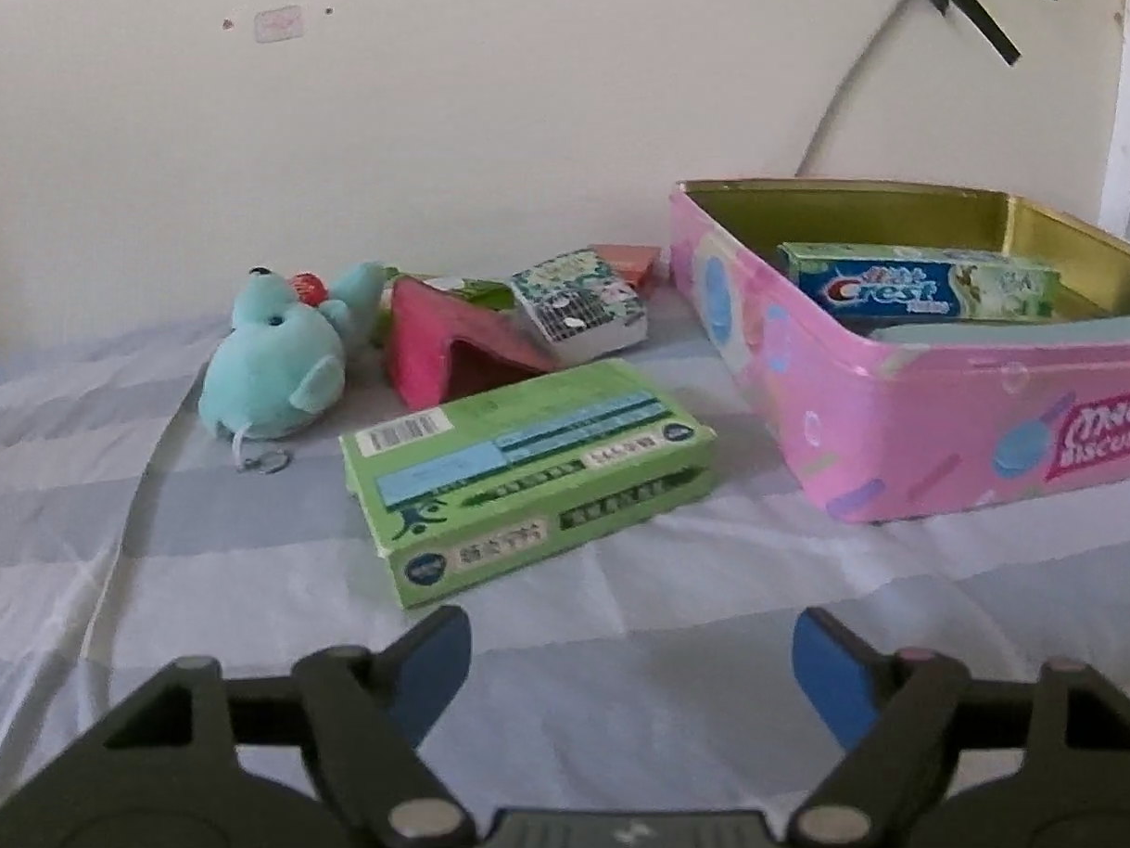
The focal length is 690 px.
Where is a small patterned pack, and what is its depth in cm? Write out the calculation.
Position in the image: (580, 307)
Edge pixels: (535, 326), (630, 286)
Size in the image = sqrt((630 - 535)**2 + (326 - 286)**2) = 103 px
Physical size ~ 5.7 cm
Distance from the camera = focal length * physical size / size in the image = 690 * 5.7 / 103 = 38.2 cm
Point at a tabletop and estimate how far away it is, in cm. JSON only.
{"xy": [44, 511], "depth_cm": 26.0}
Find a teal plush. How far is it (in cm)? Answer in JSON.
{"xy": [274, 363], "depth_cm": 28.4}
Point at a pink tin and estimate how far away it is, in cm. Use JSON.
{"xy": [999, 417], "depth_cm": 23.0}
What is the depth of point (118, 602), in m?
0.214
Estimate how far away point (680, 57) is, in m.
0.447
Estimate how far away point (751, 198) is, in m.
0.475
